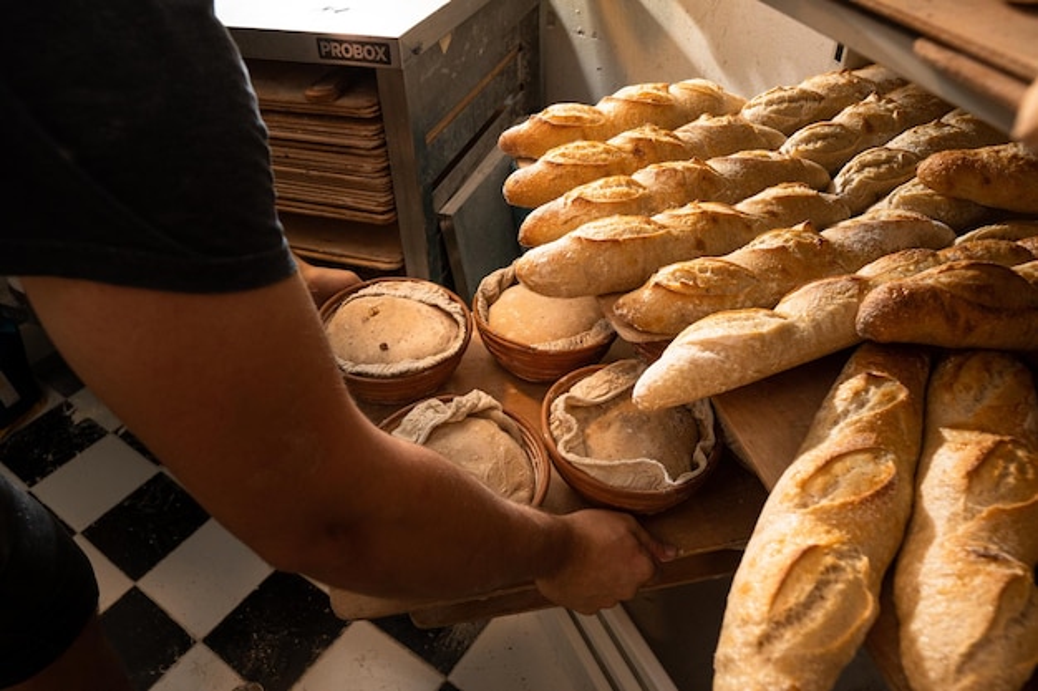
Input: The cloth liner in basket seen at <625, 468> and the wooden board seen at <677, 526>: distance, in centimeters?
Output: 9.2 centimeters.
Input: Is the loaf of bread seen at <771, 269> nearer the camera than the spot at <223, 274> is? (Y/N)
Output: N.
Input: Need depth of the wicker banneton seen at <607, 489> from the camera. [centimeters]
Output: 106.5 centimeters.
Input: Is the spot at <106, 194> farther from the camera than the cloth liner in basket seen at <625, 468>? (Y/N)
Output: N.
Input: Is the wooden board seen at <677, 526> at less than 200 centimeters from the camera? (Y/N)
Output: Y.
